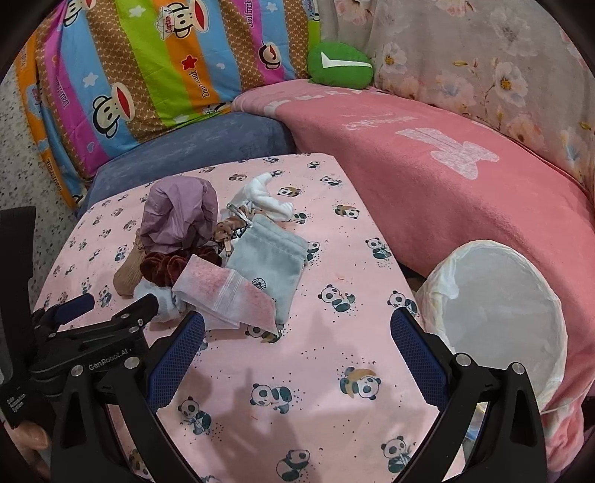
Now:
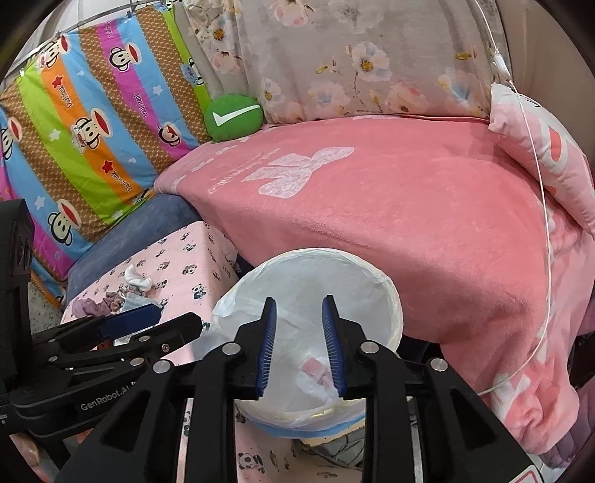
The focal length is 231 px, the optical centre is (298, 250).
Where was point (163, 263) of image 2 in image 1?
[287, 189]
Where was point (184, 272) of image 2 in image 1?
[339, 212]
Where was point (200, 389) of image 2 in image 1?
on the gripper
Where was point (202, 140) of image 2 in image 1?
[299, 75]
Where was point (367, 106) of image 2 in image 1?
[488, 118]
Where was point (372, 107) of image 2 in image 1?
[493, 120]
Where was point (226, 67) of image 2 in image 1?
[350, 15]
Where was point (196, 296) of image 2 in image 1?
[378, 255]
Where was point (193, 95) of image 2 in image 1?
[306, 27]
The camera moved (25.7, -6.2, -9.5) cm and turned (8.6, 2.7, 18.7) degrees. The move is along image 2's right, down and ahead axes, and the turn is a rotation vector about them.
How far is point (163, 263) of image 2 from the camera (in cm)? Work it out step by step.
In image 1: (287, 189)
Lens distortion: too large to triangulate
Depth by eye ≈ 46.8 cm
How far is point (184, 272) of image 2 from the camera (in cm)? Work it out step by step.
In image 1: (339, 212)
Lens distortion: too large to triangulate
Depth by eye ≈ 42.1 cm
